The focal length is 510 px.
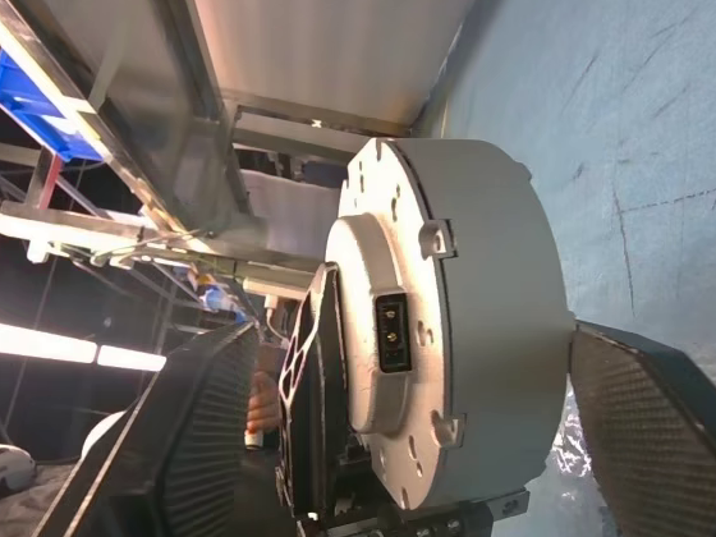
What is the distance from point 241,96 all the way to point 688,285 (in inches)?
38.14

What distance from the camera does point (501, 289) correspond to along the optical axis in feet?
0.299

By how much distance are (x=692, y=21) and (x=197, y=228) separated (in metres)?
0.863

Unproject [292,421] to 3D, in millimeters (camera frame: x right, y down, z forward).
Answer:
(-17, 39, 127)

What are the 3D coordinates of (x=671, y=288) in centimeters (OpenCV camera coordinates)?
(11.7, 0.7, 18.9)

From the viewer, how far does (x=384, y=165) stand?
0.359 feet

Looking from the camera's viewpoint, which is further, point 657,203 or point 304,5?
point 304,5

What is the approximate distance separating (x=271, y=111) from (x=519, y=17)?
0.636 m

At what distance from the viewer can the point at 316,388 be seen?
0.408 feet

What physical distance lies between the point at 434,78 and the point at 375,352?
86.5 centimetres

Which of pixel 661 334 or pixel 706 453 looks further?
pixel 661 334

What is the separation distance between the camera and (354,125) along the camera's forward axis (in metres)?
1.017

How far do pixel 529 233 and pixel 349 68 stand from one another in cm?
88.2

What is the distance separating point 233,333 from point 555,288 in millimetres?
59

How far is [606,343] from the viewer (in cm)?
8.3

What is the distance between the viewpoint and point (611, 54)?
0.894 feet

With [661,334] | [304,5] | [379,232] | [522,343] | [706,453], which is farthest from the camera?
[304,5]

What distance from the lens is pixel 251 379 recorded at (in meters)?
0.094

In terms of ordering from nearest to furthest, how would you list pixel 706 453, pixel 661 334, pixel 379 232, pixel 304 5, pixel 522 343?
1. pixel 706 453
2. pixel 522 343
3. pixel 379 232
4. pixel 661 334
5. pixel 304 5

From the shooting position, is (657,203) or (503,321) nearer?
(503,321)

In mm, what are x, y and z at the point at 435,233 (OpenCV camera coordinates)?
(14, -6, 95)

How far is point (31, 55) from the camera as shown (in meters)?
0.424

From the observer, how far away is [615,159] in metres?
0.248
